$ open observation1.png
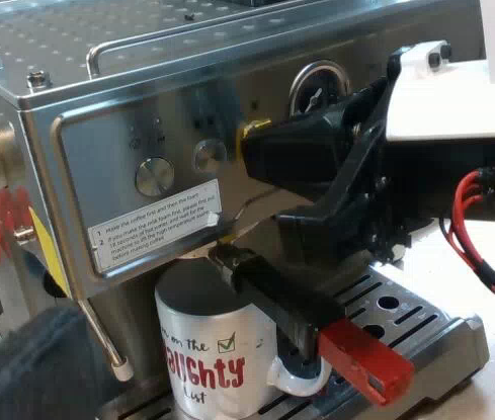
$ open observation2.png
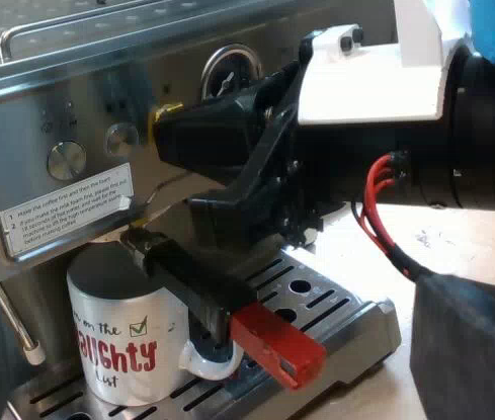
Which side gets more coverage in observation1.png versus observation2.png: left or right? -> Left
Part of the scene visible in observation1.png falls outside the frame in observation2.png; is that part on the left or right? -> Left
